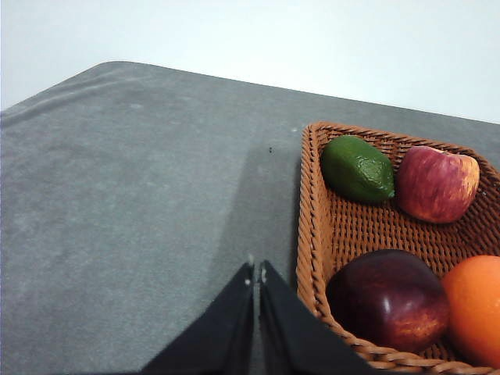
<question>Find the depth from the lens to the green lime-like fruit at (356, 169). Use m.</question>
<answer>Maybe 0.342 metres.</answer>
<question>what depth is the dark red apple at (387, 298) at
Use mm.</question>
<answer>I'd say 193 millimetres.</answer>
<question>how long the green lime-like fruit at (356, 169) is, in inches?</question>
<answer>Roughly 3.2 inches at its longest.</answer>
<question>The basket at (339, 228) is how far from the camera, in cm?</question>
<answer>Somewhere near 32.6 centimetres.</answer>
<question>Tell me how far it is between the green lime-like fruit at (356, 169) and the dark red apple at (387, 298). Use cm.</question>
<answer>Somewhere around 16.9 centimetres.</answer>
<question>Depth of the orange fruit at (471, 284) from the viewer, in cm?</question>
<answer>21.4 centimetres, roughly.</answer>
